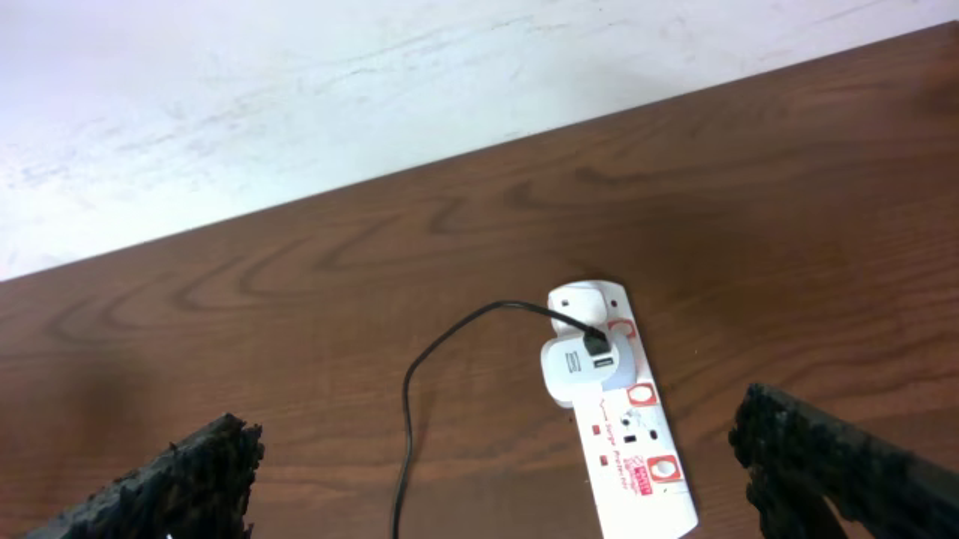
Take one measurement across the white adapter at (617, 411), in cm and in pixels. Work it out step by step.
True size ≈ 6.4 cm
Edges: (576, 425), (658, 399)
Size in the image = √((658 - 576)² + (425 - 399)²) = 86 px
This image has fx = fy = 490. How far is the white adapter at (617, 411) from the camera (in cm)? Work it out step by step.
Distance from the camera = focal length × true size / size in the image = 490 × 6.4 / 86 = 36.5 cm
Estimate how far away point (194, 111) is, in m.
0.484
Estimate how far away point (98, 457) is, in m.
0.508
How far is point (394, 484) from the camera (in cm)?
41.2
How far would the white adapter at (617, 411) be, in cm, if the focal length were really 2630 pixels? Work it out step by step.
Distance from the camera = focal length × true size / size in the image = 2630 × 6.4 / 86 = 195.7 cm
